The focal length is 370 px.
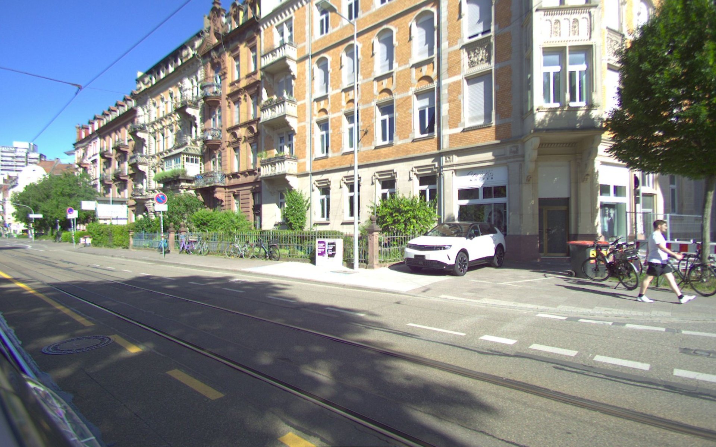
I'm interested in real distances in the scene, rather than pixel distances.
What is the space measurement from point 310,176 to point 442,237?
46.4 ft

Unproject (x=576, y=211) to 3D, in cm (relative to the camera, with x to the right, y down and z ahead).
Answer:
(919, -43, 1528)

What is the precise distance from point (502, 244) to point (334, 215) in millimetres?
11167

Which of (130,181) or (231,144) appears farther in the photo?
(130,181)

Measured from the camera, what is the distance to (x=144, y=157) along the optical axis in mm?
42276

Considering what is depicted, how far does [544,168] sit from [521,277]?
23.8 ft

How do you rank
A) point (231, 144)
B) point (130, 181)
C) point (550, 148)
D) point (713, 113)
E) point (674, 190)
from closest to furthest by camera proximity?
point (713, 113)
point (550, 148)
point (674, 190)
point (231, 144)
point (130, 181)

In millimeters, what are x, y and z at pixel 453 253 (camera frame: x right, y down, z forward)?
(3028, 916, 11177)

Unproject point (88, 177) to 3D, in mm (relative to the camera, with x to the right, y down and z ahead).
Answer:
(-35804, -5891, 50585)

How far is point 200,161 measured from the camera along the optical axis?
33.6 metres

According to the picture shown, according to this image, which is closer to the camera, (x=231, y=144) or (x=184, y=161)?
(x=231, y=144)

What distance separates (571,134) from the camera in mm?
15042

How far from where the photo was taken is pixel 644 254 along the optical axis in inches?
318

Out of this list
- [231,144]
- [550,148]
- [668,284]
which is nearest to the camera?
[668,284]

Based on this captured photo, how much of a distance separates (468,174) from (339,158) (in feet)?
26.9

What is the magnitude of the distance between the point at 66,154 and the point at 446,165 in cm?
7002

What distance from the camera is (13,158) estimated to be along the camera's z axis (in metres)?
21.4

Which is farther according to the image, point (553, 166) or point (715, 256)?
point (553, 166)

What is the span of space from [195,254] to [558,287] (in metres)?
18.6

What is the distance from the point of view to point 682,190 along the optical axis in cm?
1881

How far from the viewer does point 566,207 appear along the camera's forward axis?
1558 centimetres

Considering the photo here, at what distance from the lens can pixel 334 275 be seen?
11.4 m

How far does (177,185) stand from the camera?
106ft
